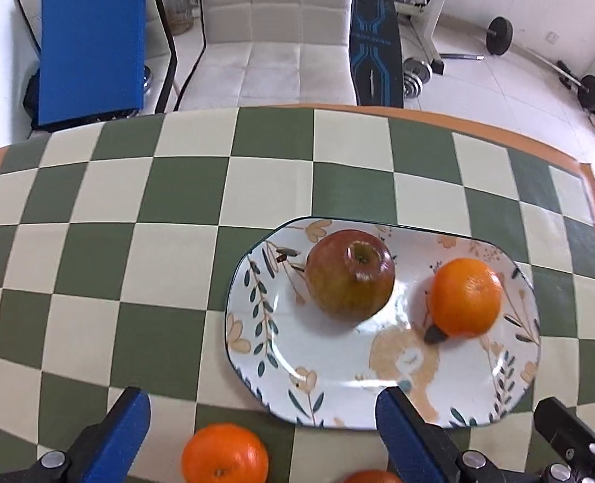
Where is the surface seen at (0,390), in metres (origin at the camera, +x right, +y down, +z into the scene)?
(-0.303, 0.139, 0.216)

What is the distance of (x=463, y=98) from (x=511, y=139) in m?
1.336

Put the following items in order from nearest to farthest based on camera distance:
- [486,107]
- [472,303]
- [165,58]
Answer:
[472,303] < [165,58] < [486,107]

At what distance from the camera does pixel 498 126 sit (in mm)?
1386

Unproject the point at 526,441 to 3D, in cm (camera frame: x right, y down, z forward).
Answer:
(23.9, 18.2, 23.3)

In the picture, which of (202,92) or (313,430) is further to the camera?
(202,92)

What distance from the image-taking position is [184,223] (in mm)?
293

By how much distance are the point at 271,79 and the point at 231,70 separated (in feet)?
0.365

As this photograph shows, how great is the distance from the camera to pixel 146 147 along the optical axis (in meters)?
0.324

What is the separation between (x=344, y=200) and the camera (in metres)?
0.310

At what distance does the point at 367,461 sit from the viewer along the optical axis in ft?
0.740

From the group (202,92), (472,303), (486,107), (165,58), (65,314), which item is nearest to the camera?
(472,303)

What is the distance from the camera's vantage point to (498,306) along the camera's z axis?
228 mm

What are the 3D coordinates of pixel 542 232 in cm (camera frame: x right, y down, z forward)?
(28.7, -2.4, 31.9)

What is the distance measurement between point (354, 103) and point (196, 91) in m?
0.382

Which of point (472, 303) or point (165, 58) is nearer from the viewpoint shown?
point (472, 303)

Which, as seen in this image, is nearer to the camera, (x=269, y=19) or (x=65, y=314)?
(x=65, y=314)

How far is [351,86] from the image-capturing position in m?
0.787

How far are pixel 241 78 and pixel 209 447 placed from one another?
822 mm

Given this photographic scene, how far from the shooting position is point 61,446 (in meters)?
0.206

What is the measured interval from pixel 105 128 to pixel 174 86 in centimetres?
55.8

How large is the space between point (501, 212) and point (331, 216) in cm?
19.5

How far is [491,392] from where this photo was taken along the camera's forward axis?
0.237 m
